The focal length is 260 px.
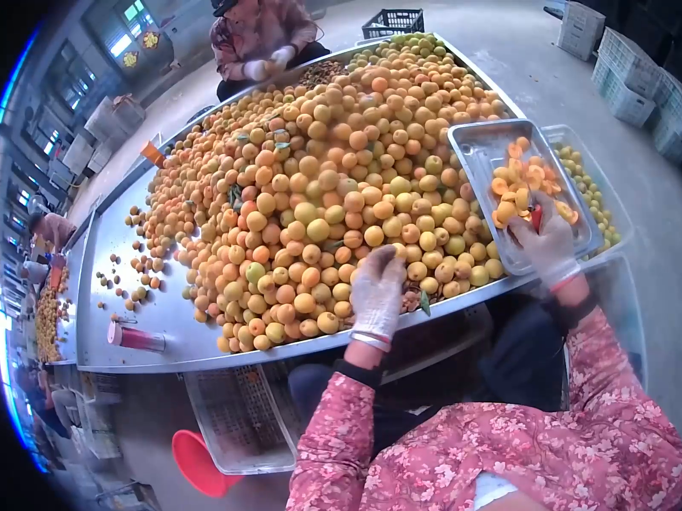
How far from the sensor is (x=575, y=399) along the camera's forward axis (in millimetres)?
226

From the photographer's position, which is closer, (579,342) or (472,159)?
(579,342)

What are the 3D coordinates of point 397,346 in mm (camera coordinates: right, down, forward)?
(155, 261, 702)

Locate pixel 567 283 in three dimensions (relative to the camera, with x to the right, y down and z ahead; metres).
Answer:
(0.282, 0.039, 0.237)

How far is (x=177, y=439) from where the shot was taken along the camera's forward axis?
0.67 meters

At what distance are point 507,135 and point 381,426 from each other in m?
0.98

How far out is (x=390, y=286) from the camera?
1.109 ft

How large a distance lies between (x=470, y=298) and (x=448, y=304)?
0.04 m

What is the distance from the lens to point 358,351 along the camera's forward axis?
324 mm

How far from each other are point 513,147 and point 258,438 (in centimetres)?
132.9

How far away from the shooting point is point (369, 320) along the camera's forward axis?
328 millimetres

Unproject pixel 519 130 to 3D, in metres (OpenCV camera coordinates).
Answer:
(0.426, -0.309, 0.477)

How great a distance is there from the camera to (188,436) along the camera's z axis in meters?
0.68

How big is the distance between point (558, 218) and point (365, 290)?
0.28 m

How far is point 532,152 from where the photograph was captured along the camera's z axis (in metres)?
0.47

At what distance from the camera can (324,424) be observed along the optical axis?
28.5 centimetres

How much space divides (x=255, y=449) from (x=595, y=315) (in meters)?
1.13

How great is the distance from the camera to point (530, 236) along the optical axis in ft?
0.91

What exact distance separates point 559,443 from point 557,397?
0.27 metres
